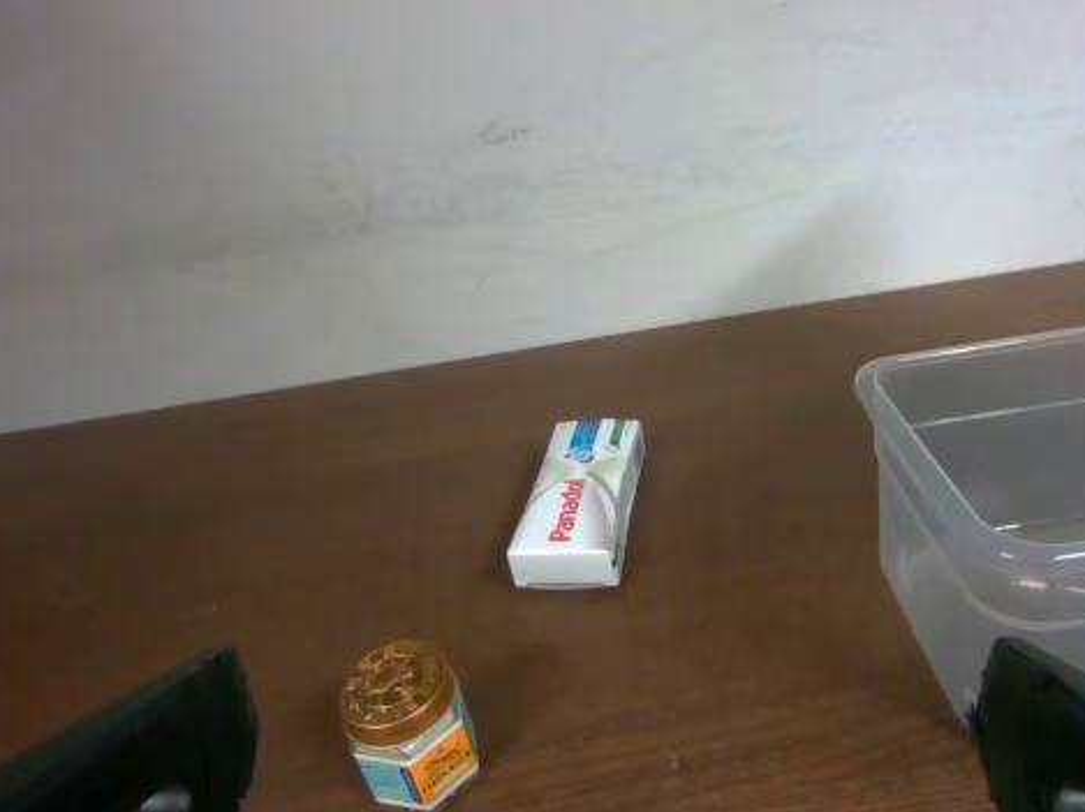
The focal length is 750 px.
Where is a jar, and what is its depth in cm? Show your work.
Position in the image: (406, 718)
Endpoints: (353, 747), (464, 708)
Size in the image = sqrt((464 - 353)^2 + (747 - 708)^2) = 118 px
True size: about 3.8 cm
Distance from the camera = focal length * true size / size in the image = 750 * 3.8 / 118 = 24.2 cm
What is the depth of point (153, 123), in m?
0.525
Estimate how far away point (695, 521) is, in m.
0.398
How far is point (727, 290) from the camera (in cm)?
61.5
